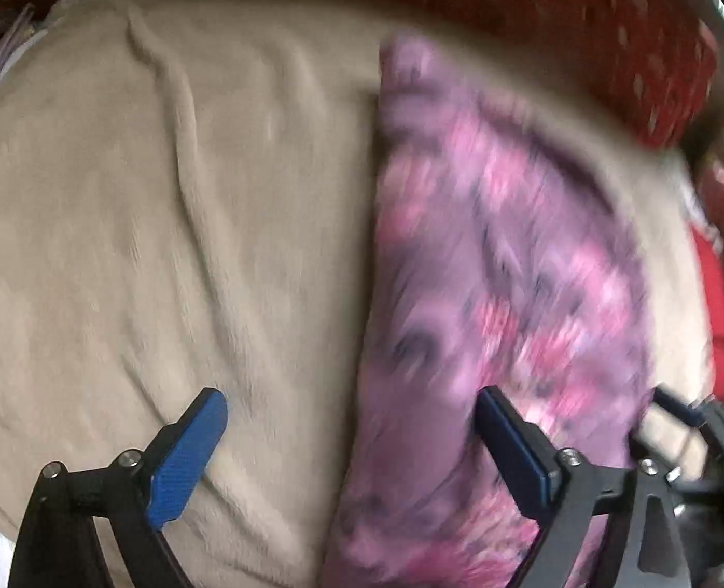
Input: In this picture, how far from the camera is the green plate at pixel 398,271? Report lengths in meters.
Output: No green plate in this image
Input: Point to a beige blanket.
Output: 157,221
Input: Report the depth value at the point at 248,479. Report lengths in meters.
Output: 0.096
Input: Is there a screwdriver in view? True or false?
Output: False
